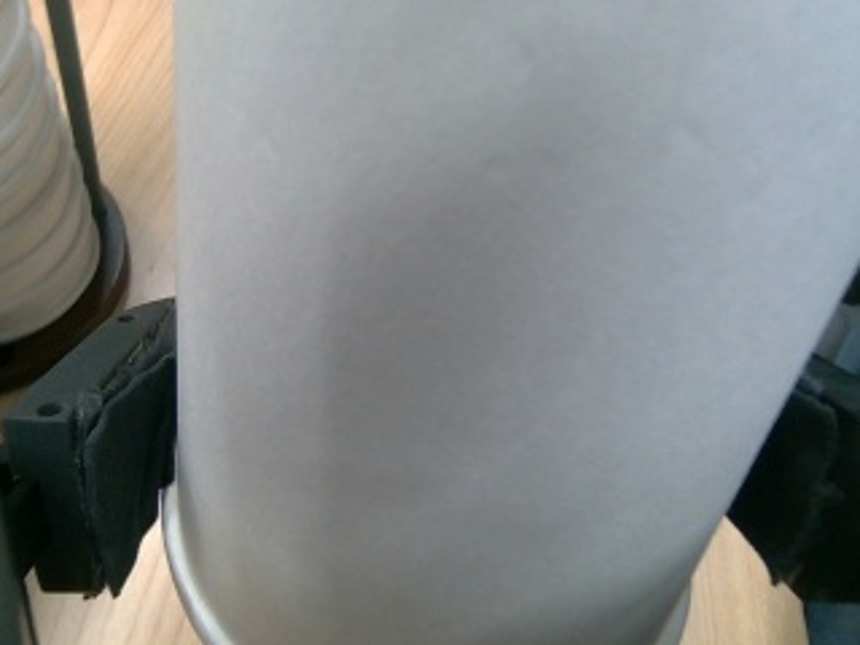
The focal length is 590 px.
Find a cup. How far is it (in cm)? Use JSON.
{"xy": [463, 310], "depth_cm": 4.9}
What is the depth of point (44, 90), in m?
0.155
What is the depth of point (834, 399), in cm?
6.4
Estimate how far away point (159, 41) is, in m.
0.294
